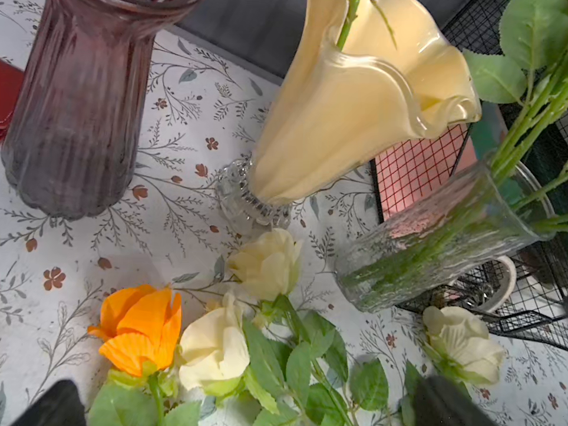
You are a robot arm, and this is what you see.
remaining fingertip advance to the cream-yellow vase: 17.5 cm
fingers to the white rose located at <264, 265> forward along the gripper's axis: 20.9 cm
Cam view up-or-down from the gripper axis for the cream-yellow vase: up
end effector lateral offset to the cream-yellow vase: 8.6 cm right
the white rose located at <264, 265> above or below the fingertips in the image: above
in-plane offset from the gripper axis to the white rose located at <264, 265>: 1.6 cm right, 13.3 cm down
